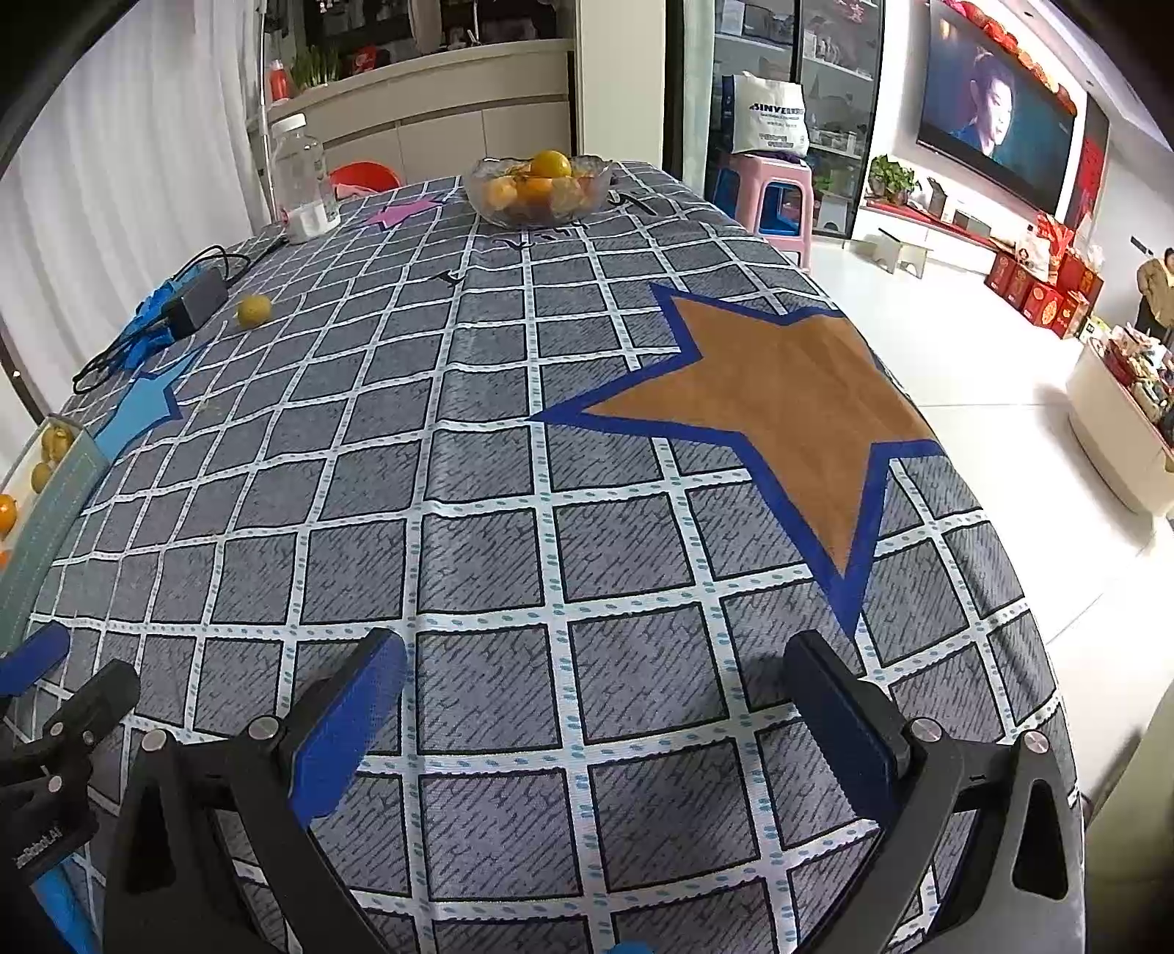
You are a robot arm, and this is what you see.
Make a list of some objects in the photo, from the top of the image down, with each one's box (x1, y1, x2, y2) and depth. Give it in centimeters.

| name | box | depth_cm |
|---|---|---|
| clear plastic bottle | [272, 114, 340, 244] | 34.5 |
| orange fruit | [529, 150, 572, 178] | 30.3 |
| pink plastic stool | [725, 153, 814, 269] | 118.8 |
| green potted plant | [869, 155, 921, 205] | 153.1 |
| glass fruit bowl | [464, 156, 613, 229] | 28.6 |
| red chair | [329, 161, 404, 192] | 96.9 |
| orange fruit | [483, 175, 518, 211] | 28.6 |
| orange fruit | [517, 176, 553, 205] | 28.8 |
| yellow-green fruit | [237, 294, 271, 329] | 23.6 |

